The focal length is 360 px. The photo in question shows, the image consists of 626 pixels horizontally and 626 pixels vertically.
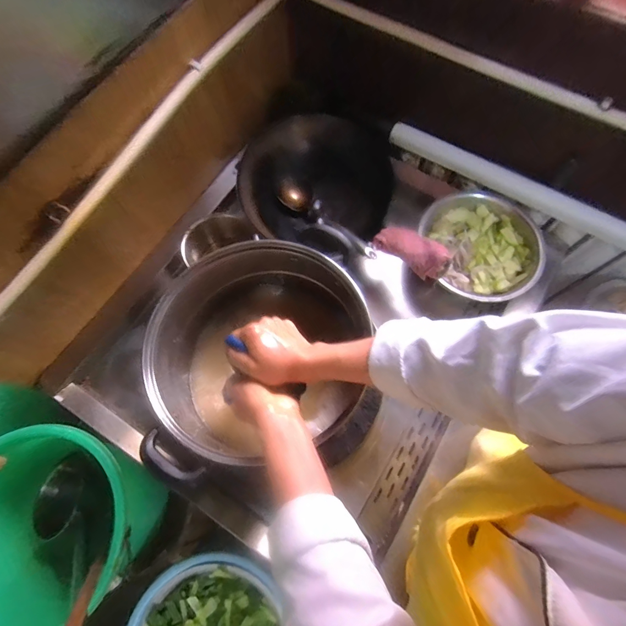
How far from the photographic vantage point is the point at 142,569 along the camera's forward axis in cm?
85.8

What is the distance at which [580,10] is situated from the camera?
0.558 meters

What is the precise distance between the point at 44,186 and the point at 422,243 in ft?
2.045

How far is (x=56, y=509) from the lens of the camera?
0.807m

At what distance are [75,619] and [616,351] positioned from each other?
2.178 ft

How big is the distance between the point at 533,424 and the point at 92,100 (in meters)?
0.703

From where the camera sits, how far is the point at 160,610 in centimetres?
67.2

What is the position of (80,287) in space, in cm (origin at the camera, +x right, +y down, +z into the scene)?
(-45.2, -4.9, 69.7)

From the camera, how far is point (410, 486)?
69.4cm

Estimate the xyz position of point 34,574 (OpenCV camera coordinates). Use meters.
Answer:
(-0.559, 0.525, 0.720)

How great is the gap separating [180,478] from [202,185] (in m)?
0.648

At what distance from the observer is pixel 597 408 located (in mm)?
241

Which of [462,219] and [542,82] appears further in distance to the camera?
[462,219]

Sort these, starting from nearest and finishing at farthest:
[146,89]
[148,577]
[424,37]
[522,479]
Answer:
[522,479] → [146,89] → [424,37] → [148,577]

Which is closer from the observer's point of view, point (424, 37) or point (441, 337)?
point (441, 337)

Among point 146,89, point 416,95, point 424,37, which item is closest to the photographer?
point 146,89

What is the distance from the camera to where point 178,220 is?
33.59 inches

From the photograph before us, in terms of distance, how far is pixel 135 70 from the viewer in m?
0.567

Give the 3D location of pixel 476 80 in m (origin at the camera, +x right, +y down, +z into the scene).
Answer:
(0.313, -0.447, 0.689)

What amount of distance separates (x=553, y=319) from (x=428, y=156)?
0.652 metres

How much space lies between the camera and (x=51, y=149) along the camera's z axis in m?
0.520

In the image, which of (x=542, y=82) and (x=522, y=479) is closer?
(x=522, y=479)

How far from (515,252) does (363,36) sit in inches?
21.57
